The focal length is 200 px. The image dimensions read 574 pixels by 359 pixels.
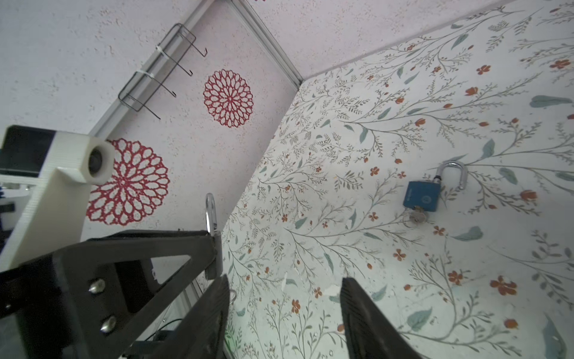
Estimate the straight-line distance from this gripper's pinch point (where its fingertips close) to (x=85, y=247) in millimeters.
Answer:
112

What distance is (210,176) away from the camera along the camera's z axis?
0.650 metres

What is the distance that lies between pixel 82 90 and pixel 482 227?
2.478ft

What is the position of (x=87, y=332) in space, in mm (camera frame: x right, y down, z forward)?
(-104, 77, 105)

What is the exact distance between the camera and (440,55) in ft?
1.239

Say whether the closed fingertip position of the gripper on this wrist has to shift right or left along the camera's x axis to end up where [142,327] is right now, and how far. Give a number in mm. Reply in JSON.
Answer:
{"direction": "left", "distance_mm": 82}

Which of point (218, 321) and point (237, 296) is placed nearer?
point (218, 321)

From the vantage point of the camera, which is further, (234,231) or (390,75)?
(234,231)

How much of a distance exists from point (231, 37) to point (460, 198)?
713 millimetres

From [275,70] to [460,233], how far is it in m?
0.724

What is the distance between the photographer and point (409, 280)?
24.4 centimetres

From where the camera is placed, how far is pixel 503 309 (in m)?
0.186

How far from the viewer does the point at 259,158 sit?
75.1cm

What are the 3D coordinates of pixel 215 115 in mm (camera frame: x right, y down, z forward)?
(-223, -178, 642)

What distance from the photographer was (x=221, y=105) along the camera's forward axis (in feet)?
2.134

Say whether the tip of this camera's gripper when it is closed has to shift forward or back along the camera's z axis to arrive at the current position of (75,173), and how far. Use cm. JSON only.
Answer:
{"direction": "forward", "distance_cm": 3.9}

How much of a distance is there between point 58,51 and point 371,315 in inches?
27.14

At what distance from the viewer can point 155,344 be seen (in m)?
0.294

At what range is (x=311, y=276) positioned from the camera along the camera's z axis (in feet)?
1.097

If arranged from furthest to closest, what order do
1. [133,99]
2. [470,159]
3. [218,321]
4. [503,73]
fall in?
[133,99], [503,73], [470,159], [218,321]

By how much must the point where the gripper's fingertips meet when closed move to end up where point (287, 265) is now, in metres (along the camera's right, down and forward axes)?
(0.005, 0.110, 0.284)

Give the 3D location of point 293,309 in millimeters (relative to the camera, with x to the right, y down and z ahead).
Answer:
(14, 204, 326)

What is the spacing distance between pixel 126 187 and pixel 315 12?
0.677m

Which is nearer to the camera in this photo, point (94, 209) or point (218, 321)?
point (218, 321)

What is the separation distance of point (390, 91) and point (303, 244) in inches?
13.55

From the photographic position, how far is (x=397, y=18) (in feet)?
1.575

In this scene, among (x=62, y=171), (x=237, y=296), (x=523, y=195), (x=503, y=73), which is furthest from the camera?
(x=237, y=296)
